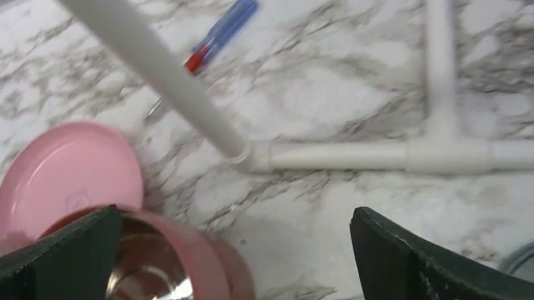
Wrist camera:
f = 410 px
Looking at the white pipe at (x=443, y=123) and the pink plate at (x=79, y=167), the one closer to the robot's fingers is the white pipe.
